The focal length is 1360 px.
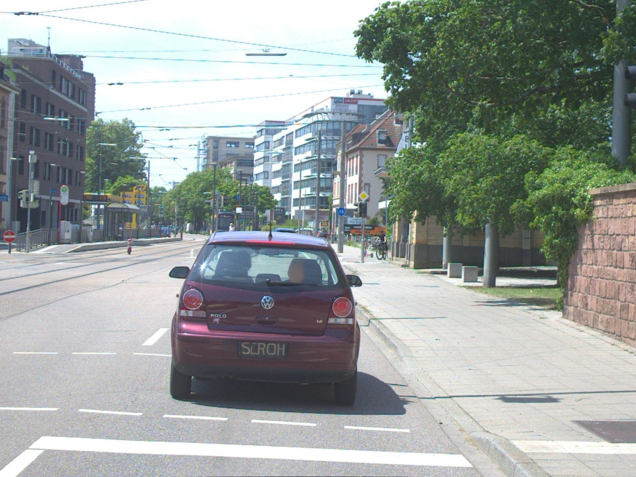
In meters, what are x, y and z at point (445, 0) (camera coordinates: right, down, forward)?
(2.30, -4.27, 24.68)

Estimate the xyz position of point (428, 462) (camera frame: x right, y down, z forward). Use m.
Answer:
(0.74, 1.49, 9.14)

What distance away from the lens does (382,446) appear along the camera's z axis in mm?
9777

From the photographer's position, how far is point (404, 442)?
1004 cm

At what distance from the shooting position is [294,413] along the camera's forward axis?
36.8 feet

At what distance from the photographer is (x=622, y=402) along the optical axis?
12.3m

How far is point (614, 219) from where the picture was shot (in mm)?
19238

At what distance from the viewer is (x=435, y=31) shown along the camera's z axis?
80.6ft

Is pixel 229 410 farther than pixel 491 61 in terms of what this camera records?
No

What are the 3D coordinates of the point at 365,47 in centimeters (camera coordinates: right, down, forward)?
(93, -374, 2685)

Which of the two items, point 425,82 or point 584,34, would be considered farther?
point 425,82

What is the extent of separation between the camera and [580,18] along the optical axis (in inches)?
897

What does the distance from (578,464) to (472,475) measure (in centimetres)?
67

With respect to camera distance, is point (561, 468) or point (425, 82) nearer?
point (561, 468)

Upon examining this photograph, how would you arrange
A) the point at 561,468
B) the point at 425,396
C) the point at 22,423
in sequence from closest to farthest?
the point at 561,468 < the point at 22,423 < the point at 425,396

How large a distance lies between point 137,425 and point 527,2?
47.6ft

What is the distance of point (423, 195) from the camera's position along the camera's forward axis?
50.8 metres

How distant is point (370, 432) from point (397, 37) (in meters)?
17.2

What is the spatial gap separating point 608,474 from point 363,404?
321 centimetres

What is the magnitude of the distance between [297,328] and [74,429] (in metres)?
2.04

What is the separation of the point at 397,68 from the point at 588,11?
473cm

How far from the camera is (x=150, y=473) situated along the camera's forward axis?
829cm

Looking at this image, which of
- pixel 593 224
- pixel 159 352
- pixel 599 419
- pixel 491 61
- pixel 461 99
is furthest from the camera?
pixel 461 99
